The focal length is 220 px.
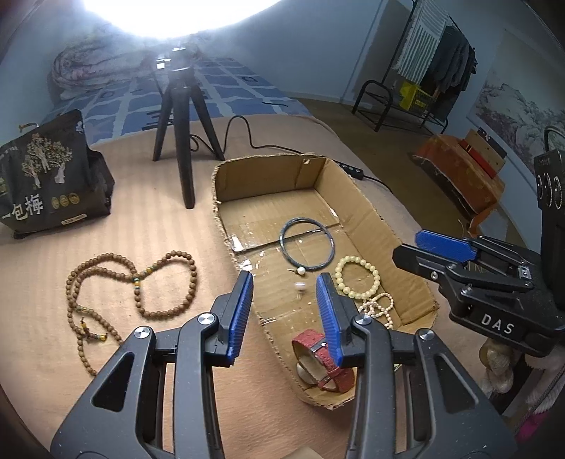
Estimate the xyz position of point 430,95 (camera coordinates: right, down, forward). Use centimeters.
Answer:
(151.7, -130.6, 156.7)

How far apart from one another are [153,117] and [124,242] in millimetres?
374

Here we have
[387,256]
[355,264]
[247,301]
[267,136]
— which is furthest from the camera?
[267,136]

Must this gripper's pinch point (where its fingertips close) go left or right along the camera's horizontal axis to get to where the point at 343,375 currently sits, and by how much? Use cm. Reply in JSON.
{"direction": "right", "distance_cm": 4.5}

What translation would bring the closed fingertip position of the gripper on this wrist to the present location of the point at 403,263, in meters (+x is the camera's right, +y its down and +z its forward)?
(0.088, -0.005, 0.010)

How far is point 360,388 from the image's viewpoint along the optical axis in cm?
4.8

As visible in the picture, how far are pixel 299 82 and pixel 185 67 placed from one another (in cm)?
168.1

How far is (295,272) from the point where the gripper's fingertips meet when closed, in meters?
0.109

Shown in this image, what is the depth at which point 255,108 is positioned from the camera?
1.744 feet

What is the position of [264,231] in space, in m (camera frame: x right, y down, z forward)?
(-0.023, 0.010, 0.260)

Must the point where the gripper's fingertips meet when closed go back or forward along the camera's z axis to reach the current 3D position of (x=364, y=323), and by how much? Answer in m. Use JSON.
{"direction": "back", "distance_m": 0.058}

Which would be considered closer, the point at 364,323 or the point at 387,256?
the point at 364,323

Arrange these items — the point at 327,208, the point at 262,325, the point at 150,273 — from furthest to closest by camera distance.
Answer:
the point at 327,208
the point at 150,273
the point at 262,325

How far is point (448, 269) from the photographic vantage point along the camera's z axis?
0.100 meters

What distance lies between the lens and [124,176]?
27.1 cm

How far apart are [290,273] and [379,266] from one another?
11.4cm

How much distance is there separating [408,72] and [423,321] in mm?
2003

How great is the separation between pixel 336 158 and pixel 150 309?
1.378ft

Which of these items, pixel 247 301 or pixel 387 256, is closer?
pixel 247 301

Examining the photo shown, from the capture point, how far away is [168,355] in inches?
2.47

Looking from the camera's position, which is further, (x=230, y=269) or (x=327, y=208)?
(x=327, y=208)

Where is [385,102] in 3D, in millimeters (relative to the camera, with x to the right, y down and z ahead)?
(853, -1005, 1476)

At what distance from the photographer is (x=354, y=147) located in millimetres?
1256

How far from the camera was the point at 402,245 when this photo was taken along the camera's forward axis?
0.143 meters

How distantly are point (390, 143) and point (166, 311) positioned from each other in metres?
1.758

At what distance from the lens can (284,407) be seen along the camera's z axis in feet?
0.477

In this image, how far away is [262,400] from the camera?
147mm
